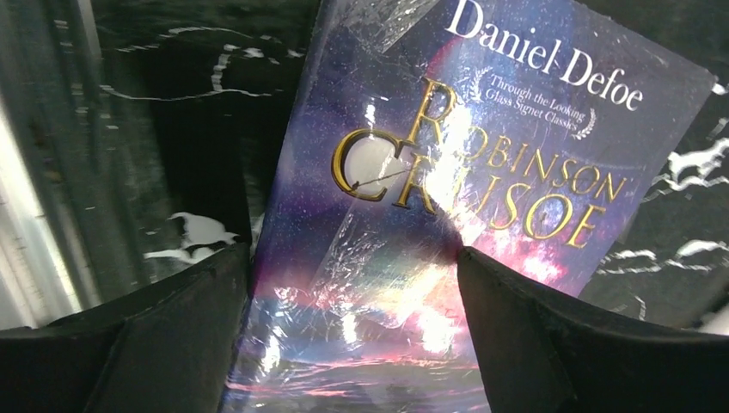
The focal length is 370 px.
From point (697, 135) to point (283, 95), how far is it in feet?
0.629

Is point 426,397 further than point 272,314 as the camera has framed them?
Yes

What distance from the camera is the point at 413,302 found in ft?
0.523

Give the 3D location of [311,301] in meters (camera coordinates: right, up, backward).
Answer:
(-0.019, -0.037, -0.150)

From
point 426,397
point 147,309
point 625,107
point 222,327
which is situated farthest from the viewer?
point 426,397

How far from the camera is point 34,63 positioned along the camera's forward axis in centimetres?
11.4

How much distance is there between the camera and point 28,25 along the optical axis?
4.31 inches

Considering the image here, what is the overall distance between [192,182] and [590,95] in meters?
0.151

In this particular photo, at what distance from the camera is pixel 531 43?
0.124 meters

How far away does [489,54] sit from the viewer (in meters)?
0.122

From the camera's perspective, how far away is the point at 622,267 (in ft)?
0.662

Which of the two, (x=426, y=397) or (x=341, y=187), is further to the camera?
(x=426, y=397)

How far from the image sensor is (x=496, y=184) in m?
0.142

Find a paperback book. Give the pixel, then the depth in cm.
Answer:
[448, 197], 14.1 cm

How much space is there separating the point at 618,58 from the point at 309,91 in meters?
0.116

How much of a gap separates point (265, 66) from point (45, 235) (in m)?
0.103

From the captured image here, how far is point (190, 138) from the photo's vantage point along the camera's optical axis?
13.0 centimetres

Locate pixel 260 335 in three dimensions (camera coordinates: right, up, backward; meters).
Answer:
(-0.041, -0.052, -0.154)
